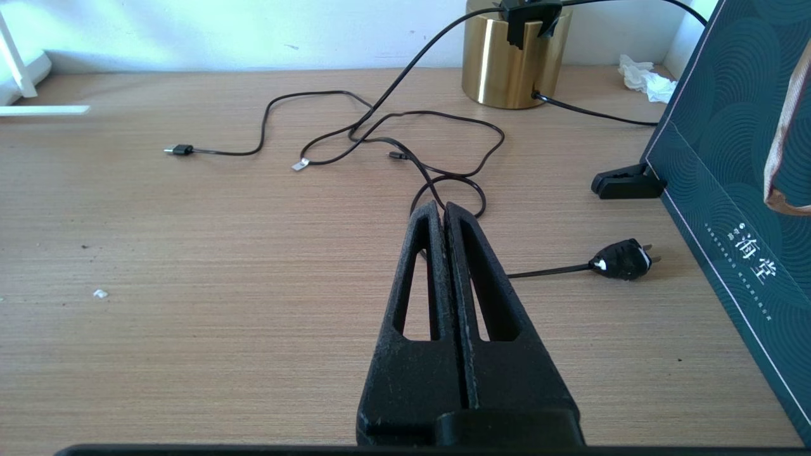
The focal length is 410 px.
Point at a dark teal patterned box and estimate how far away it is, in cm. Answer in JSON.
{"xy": [727, 149], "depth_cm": 30.4}
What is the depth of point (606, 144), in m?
0.447
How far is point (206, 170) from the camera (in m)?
0.427
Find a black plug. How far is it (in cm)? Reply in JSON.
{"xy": [623, 261], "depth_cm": 32.2}
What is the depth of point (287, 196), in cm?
40.0
